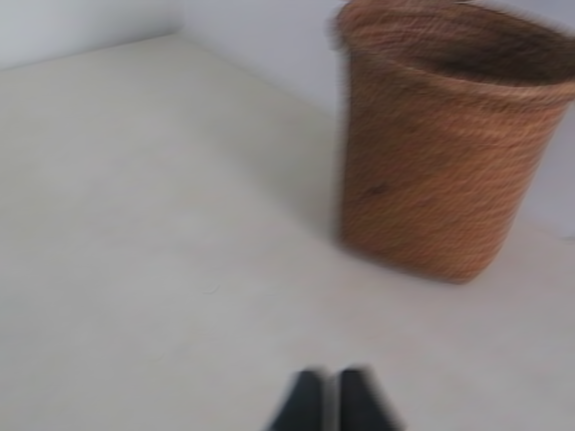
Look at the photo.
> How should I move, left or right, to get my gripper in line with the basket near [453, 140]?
Right
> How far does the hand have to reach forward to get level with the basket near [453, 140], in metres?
0.436 m
